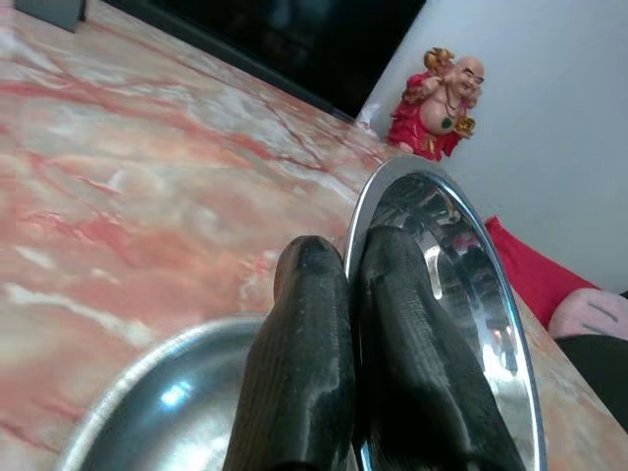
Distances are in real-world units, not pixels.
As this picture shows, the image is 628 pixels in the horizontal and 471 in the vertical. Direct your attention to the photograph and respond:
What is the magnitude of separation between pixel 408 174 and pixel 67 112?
1.086 ft

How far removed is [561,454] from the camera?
0.320 m

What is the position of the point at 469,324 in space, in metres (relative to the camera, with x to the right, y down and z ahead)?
(0.075, 0.044, 0.196)

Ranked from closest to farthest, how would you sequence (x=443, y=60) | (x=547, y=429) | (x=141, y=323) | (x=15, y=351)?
1. (x=15, y=351)
2. (x=141, y=323)
3. (x=547, y=429)
4. (x=443, y=60)

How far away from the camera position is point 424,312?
0.066 metres

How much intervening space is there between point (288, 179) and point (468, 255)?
0.300 meters

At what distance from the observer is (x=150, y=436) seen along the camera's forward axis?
0.160 metres

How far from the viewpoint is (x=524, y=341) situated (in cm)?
19.2

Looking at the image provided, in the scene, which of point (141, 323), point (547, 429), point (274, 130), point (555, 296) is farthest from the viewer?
point (555, 296)

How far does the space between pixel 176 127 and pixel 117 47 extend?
202 mm

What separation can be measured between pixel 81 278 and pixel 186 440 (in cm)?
11.0

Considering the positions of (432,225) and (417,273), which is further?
(432,225)

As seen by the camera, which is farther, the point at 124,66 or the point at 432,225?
the point at 124,66

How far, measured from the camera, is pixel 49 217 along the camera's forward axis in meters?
0.241

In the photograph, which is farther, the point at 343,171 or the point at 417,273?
the point at 343,171

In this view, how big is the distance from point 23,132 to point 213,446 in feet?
0.874

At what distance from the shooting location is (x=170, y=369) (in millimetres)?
175

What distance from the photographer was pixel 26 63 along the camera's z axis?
37.3 centimetres

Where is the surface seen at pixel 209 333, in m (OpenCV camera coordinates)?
(-0.052, 0.047, 0.191)

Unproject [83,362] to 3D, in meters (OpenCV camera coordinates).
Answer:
(-0.109, 0.059, 0.184)

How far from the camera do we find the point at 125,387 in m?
0.158

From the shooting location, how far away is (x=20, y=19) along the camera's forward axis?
0.444 meters

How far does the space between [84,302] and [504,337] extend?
0.705 feet
